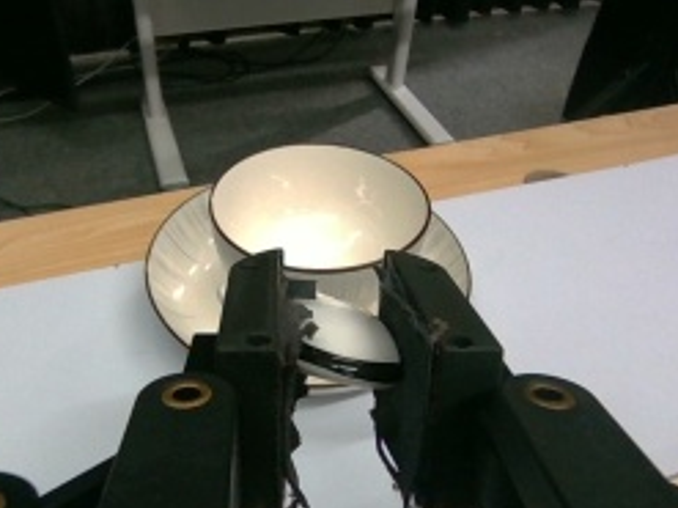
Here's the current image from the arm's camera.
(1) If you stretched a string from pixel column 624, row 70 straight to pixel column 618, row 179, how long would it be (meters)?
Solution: 1.12
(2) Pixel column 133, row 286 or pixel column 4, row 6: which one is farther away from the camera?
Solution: pixel column 4, row 6
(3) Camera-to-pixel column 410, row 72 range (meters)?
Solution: 2.03
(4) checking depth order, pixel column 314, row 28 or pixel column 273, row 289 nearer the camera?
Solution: pixel column 273, row 289
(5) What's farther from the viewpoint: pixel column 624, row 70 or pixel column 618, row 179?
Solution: pixel column 624, row 70
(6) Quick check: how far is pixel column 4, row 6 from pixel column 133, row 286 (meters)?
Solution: 1.46
